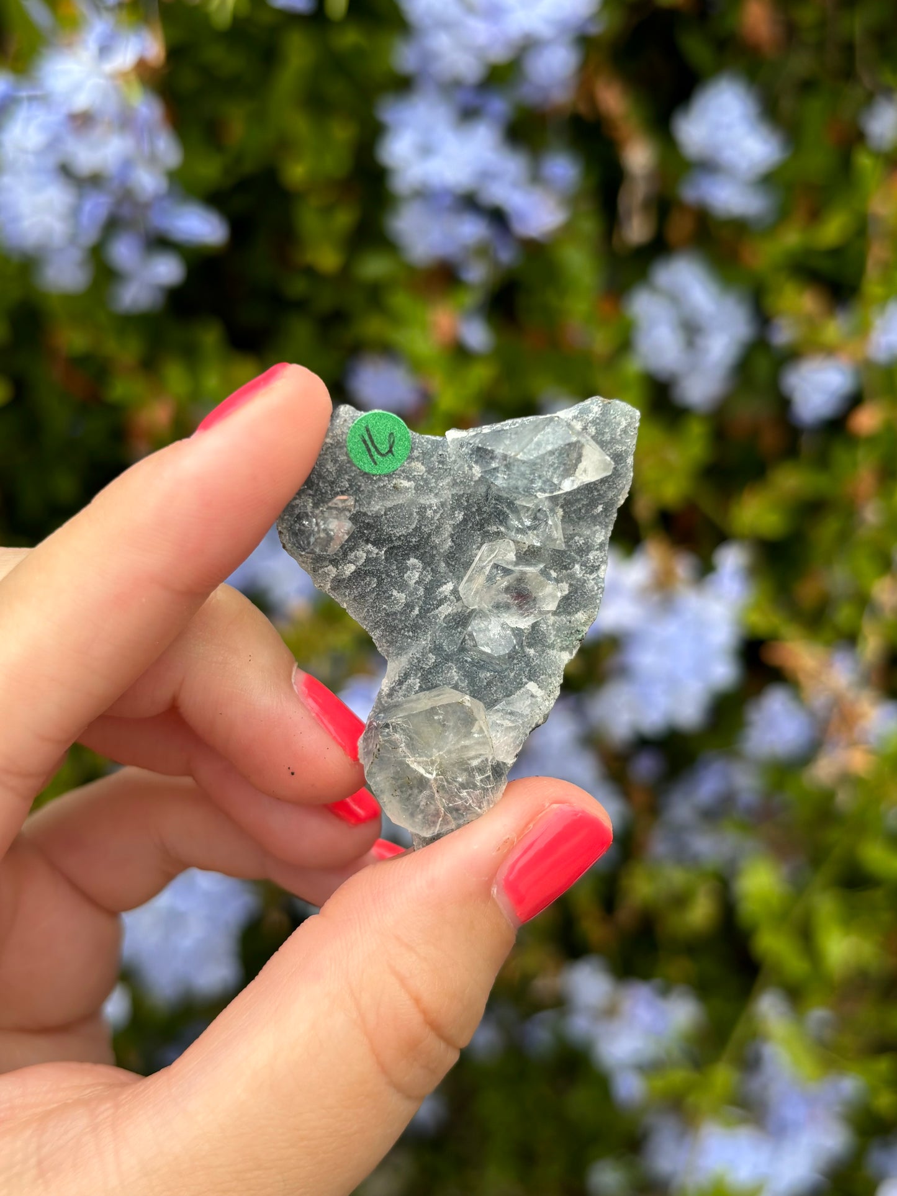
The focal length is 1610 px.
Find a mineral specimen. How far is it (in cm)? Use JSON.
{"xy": [462, 585], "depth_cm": 19.5}
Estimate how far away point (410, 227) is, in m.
0.274
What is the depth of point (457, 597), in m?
0.197
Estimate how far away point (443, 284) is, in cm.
28.8
